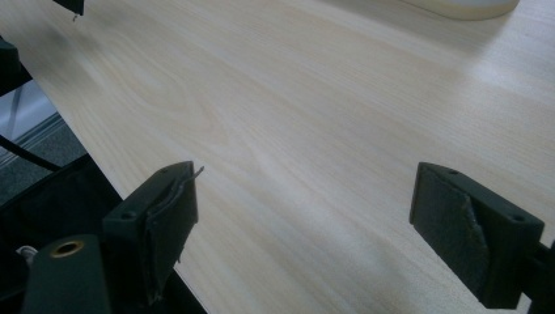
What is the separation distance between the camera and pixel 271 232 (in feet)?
0.44

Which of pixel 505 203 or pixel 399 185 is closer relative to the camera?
pixel 505 203

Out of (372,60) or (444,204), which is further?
(372,60)

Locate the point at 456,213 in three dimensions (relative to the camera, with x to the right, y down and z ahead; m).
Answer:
(0.048, 0.015, 0.076)

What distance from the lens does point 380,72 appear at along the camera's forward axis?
181 millimetres

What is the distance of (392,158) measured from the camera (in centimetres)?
14.7

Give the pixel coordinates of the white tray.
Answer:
(466,7)

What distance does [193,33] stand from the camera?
235 mm

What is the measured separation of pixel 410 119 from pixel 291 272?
10.5 cm

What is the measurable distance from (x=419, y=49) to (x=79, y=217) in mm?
349

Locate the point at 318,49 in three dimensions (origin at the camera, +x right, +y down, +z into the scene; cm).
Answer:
(3.0, -7.7, 20.2)

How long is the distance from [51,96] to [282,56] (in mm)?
179

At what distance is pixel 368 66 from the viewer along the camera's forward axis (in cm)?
18.6

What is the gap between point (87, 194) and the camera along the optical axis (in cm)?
31.1

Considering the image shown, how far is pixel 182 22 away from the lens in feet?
0.81

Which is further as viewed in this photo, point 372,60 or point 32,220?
point 32,220

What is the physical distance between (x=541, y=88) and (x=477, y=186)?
131mm

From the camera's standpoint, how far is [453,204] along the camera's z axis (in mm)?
77
